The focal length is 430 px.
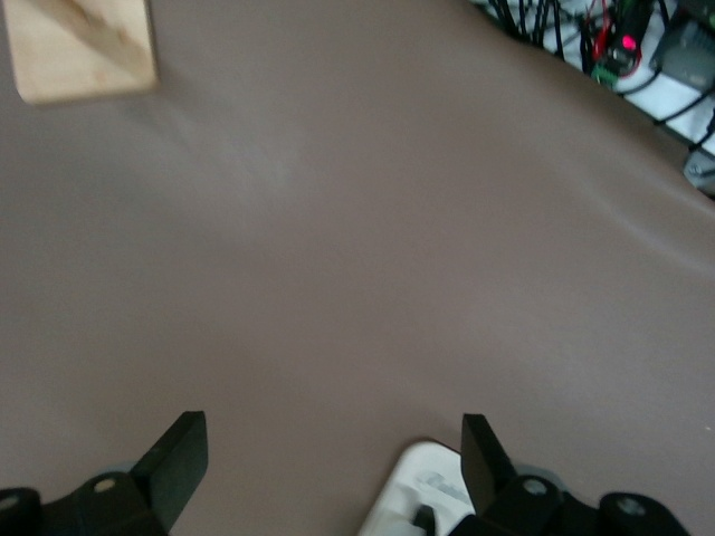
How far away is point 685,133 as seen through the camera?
496 mm

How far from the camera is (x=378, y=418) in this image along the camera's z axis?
514 mm

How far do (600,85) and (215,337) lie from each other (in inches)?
21.24

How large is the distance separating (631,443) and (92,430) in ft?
2.12

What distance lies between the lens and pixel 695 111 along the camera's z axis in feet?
1.62

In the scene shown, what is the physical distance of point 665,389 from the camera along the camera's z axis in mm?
507

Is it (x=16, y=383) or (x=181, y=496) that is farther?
(x=16, y=383)

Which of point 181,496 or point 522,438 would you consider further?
point 522,438

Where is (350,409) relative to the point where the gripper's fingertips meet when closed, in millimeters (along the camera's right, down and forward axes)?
(-3, 100, 350)

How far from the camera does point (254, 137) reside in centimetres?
50.7

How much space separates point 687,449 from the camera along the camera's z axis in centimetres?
50.9

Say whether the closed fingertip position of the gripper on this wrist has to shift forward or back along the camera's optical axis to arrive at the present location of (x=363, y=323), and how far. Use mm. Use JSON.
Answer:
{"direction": "forward", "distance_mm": 347}

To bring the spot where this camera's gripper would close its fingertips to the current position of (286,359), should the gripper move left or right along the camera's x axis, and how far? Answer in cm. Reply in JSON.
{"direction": "left", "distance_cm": 7.8}

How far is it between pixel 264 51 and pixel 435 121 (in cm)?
21.6

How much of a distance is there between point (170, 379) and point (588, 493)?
51.8 cm

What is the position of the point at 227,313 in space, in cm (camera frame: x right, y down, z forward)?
(-15.9, 4.8, 51.3)

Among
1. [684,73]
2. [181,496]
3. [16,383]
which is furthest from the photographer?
[16,383]

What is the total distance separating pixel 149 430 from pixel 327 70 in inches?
18.84

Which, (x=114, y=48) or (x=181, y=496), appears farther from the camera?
(x=114, y=48)

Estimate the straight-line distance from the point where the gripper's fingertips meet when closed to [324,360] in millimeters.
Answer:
353

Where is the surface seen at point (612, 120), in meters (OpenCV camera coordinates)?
(0.292, -0.178, 0.499)

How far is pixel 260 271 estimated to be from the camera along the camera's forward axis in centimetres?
51.2

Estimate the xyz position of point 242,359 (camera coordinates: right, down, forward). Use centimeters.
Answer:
(-14.0, 10.3, 51.4)

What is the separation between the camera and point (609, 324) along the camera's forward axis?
1.661 ft

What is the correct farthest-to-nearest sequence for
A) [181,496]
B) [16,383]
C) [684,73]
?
[16,383] → [684,73] → [181,496]

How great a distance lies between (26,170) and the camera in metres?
0.51

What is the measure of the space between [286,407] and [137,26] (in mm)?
478
